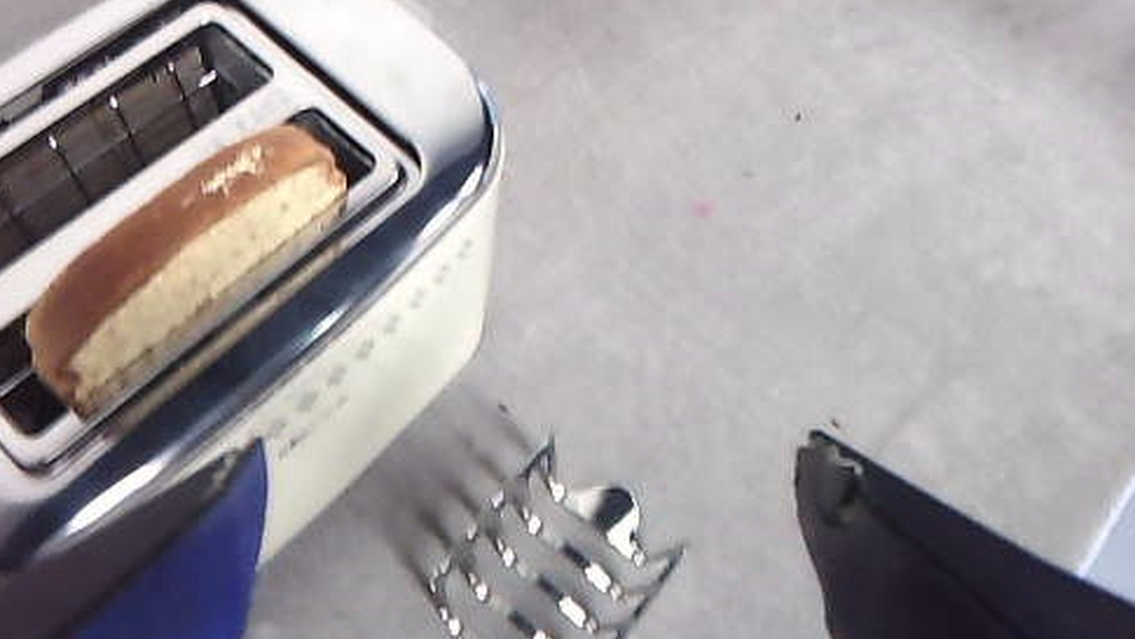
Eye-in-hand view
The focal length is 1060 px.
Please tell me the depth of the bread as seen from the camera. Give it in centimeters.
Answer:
29 centimetres.
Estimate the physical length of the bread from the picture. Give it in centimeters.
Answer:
10 centimetres.
